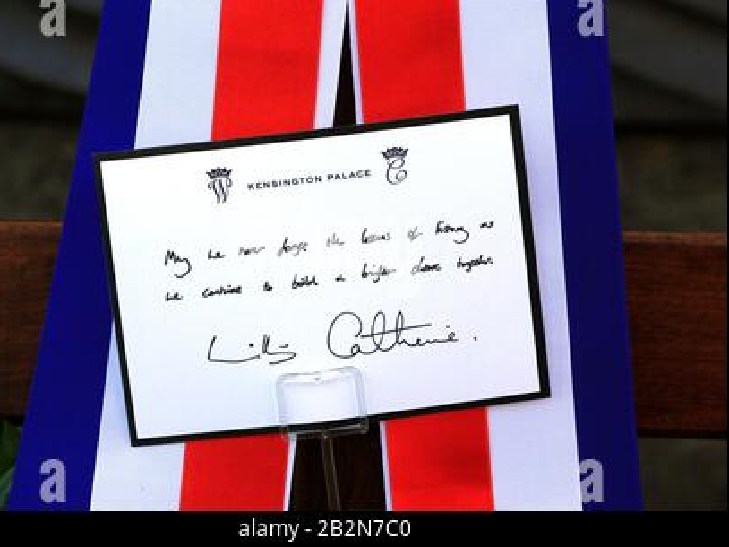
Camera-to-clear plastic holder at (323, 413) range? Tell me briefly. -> Looks like 654 millimeters.
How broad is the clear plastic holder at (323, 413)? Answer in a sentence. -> That'd be about 31 millimeters.
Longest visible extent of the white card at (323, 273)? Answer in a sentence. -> I'd say 153 millimeters.
